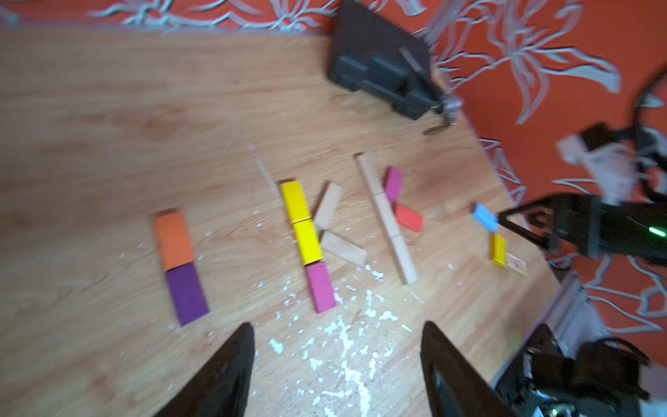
Question: Turn the picture a full 360 degrees. Is the orange block at x=177, y=254 now to the right or left of the magenta block at x=316, y=271?
Answer: left

Question: Which sideways nudge to the purple block at x=191, y=306 is the risky one with the magenta block at x=316, y=271 nearby, right or left from the camera's view?
Answer: right

Question: Which side should I shove the purple block at x=191, y=306 from, right or left, so it slides out of the frame across the more distant side edge?
Answer: left

Question: Sweeping a sheet leftward across the whole view, which ends up covered last: the orange block at x=177, y=254 or the light blue block at x=483, y=214?
Answer: the orange block

Question: To get rid of the light blue block at x=483, y=214 with a single half-width crop, which side should I cut away, right or left?
Answer: right

